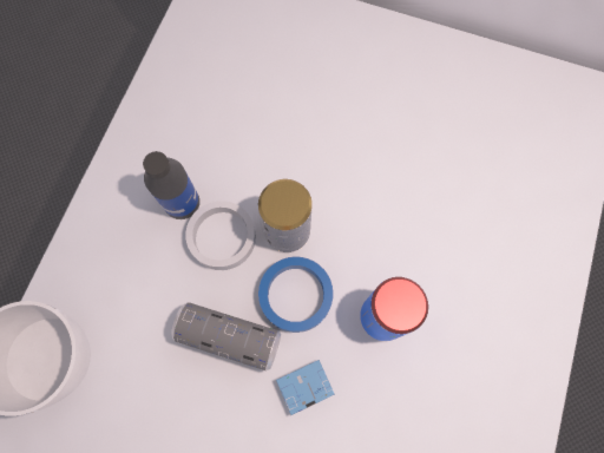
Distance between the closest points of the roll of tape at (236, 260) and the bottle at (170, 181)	0.8 centimetres
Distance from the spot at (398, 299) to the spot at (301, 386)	17.9 centimetres
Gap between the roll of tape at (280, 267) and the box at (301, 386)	4.1 centimetres
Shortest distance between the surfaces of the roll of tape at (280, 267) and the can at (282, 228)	1.1 centimetres
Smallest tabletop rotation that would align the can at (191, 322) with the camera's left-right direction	17 degrees
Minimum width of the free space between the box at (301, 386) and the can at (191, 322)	1.6 centimetres
